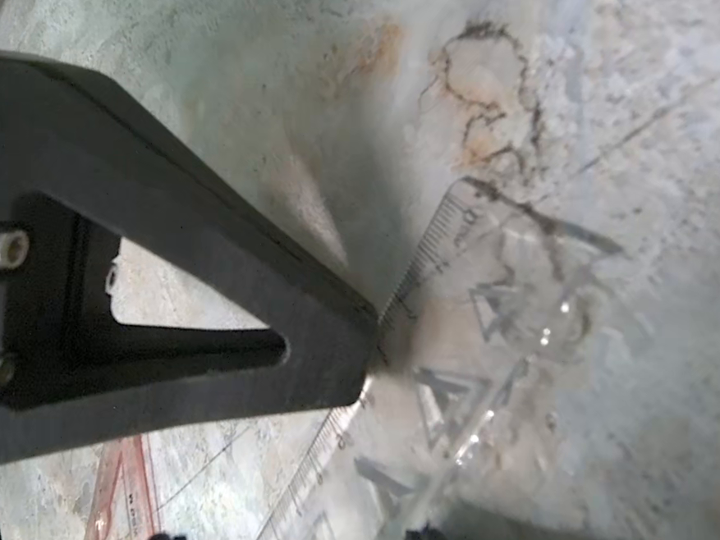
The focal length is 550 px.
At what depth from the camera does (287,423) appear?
4.89 inches

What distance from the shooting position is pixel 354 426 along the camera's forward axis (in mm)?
112

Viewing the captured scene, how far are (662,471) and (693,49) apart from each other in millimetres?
52

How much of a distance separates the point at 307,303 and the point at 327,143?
0.128 feet

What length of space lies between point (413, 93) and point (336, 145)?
0.020 meters

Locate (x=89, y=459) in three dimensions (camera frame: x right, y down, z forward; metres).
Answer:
(-0.101, 0.066, 0.197)

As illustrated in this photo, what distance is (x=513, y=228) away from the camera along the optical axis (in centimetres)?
9.3

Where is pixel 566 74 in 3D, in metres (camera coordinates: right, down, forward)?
(0.030, -0.028, 0.088)

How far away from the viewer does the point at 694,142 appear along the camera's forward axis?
0.078 metres

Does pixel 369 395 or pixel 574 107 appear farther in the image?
pixel 369 395

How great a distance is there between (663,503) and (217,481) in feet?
0.330

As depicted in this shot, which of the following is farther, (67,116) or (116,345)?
(116,345)

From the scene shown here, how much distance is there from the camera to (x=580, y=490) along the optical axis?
8.6 centimetres

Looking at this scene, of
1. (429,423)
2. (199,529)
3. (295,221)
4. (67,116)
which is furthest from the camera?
(199,529)

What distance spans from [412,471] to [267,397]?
29mm

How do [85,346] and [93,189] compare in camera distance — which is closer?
[93,189]

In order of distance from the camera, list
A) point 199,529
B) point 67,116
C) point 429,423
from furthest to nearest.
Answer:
point 199,529, point 429,423, point 67,116

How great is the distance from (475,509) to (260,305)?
0.047m

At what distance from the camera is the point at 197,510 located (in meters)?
0.146

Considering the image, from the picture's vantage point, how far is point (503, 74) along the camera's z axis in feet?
0.310

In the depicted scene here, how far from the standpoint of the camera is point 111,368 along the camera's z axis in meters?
0.099

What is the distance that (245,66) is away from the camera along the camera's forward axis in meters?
0.139

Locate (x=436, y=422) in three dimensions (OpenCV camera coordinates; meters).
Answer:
(0.013, 0.025, 0.101)
